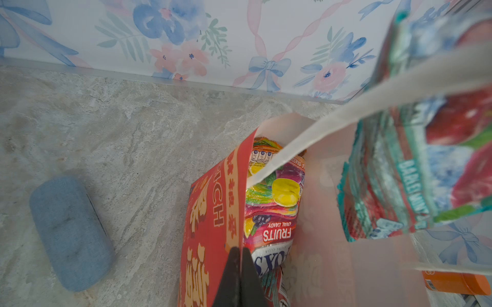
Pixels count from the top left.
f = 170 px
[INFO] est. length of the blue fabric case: 157 mm
